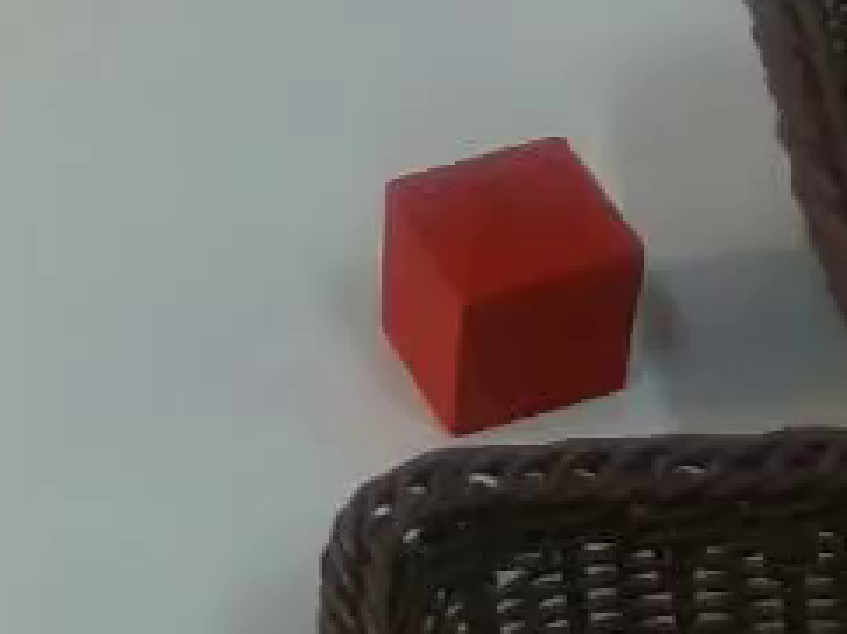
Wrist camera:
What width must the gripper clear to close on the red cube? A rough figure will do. 70 millimeters.
